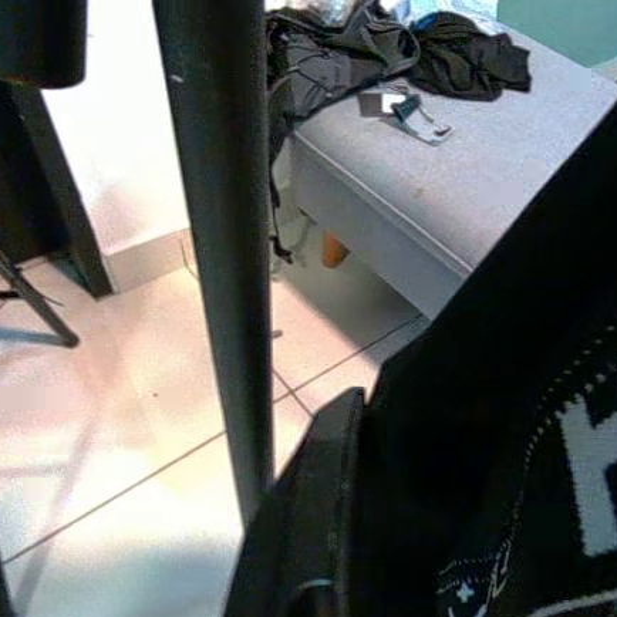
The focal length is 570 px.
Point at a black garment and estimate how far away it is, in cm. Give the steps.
Pixel: (464, 63)
Edge pixels: (421, 48), (527, 70)
Apparent size = √((527 − 421)² + (70 − 48)²) = 108 px
Real size ≈ 15.8 cm
Distance = focal length × real size ÷ apparent size = 570 × 15.8 ÷ 108 = 83.4 cm
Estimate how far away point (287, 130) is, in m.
0.75
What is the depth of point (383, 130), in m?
0.73
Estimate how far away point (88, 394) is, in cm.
82.6
